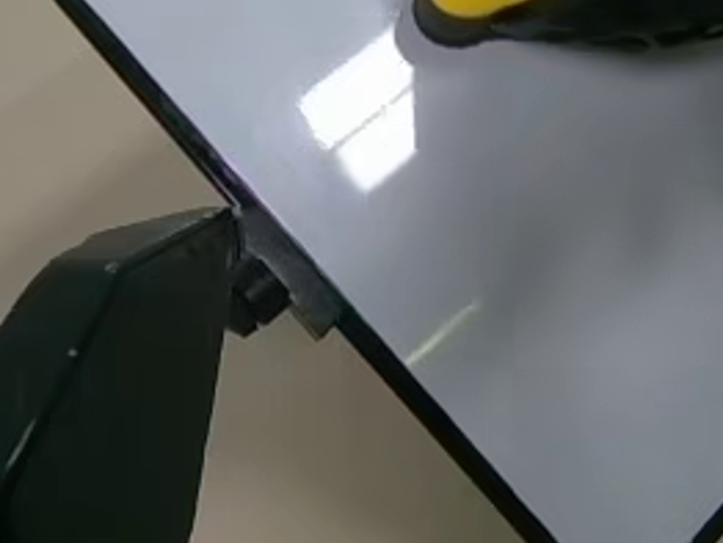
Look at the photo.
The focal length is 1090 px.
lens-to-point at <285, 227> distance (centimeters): 23.7
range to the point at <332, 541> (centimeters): 27.0
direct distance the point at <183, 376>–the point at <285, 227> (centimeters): 14.5
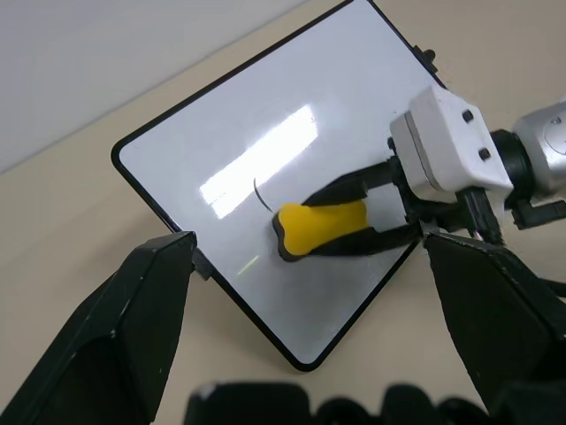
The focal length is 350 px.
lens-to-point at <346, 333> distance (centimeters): 25.0
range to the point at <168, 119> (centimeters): 24.2
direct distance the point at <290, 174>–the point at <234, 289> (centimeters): 9.3
